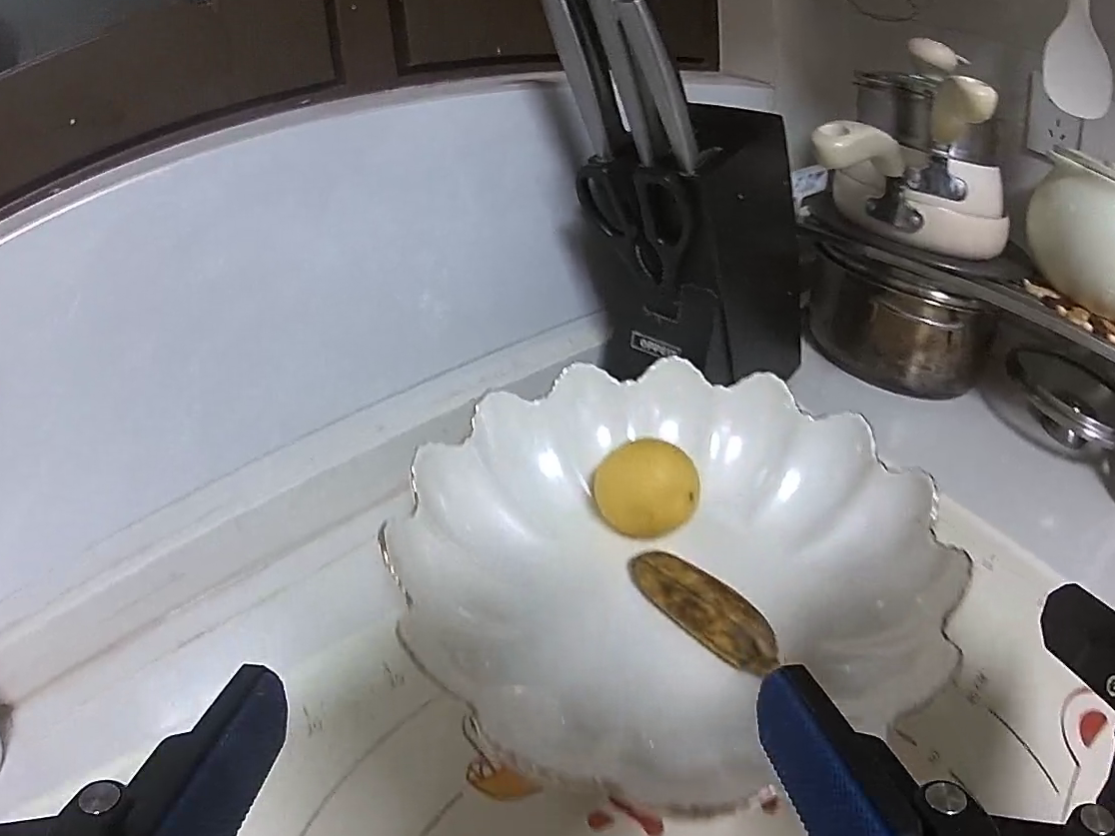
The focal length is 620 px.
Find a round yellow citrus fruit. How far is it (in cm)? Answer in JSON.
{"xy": [647, 481], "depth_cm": 34.5}
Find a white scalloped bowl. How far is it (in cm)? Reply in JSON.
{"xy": [526, 616], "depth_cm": 31.7}
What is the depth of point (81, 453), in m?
0.278
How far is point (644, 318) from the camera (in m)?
0.409
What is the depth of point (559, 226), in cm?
40.8
